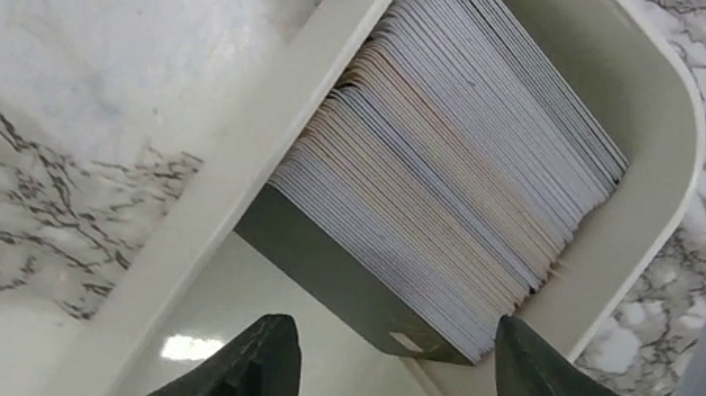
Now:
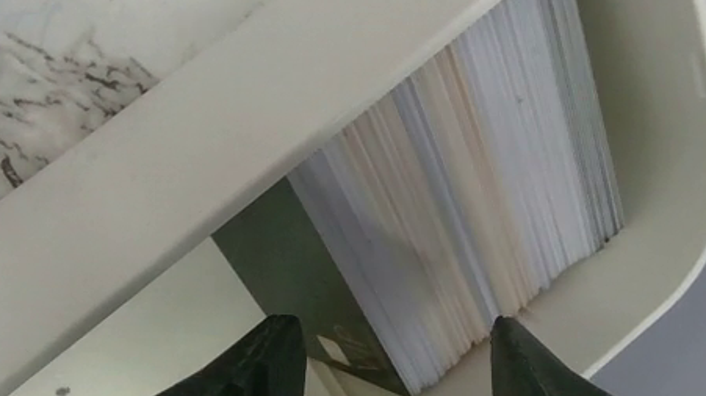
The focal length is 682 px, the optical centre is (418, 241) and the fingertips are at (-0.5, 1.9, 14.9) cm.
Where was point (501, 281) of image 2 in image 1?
[521, 244]
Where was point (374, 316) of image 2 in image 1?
[416, 303]
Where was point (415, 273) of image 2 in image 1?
[434, 255]
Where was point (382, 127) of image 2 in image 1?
[352, 137]
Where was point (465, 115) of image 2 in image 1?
[424, 108]
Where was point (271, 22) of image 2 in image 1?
[269, 89]
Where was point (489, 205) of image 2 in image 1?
[480, 180]
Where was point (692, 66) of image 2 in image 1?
[612, 10]
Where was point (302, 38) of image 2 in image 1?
[280, 92]
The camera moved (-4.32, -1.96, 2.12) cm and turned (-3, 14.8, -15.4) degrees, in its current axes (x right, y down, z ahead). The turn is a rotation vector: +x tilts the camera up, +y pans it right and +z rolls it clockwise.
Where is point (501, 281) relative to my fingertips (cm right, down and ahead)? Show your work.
Match in image 1: (521, 244)
Lens distortion: small
Without the rotation = (521, 244) rotated by (3, -14.8, 15.4) degrees = (346, 212)
Shift in x = 346 - 501 = -155 px
Pixels from centre = 346 - 418 = -72 px
Depth = (focal length * move right - pixels from centre * move ahead) / shift = (682 * (-4.32) - (-72) * 2.12) / (-155) = (-2946.24 - (-152.64)) / (-155) = -2793.6 / (-155) = 18.0 cm
Right of the camera = (x - centre x) * depth / focal length = (501 - 418) * 18.0 / 682 = 2.2 cm
Down from the camera = (y - centre y) * depth / focal length = (281 - 241) * 18.0 / 682 = 1.1 cm
From the fingertips = (right, down, depth) - fingertips = (2.2, 1.1, 18.0) - (-0.5, 1.9, 14.9) = (2.7, -0.8, 3.1) cm
If I closed now, would that point be between the fingertips? no
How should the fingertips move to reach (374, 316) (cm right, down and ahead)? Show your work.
Match in image 1: (416, 303)
Lens distortion: small
Without the rotation = (416, 303) rotated by (3, -14.8, 15.4) degrees = (226, 242)
Shift in x = 226 - 374 = -148 px
Pixels from centre = 226 - 418 = -192 px
Depth = (focal length * move right - pixels from centre * move ahead) / shift = (682 * (-4.32) - (-192) * 2.12) / (-148) = (-2946.24 - (-407.04)) / (-148) = -2539.2 / (-148) = 17.2 cm
Right of the camera = (x - centre x) * depth / focal length = (374 - 418) * 17.2 / 682 = -1.1 cm
Down from the camera = (y - centre y) * depth / focal length = (316 - 241) * 17.2 / 682 = 1.9 cm
From the fingertips = (right, down, depth) - fingertips = (-1.1, 1.9, 17.2) - (-0.5, 1.9, 14.9) = (-0.6, 0.0, 2.3) cm
If I closed now, would that point be between the fingertips? maybe
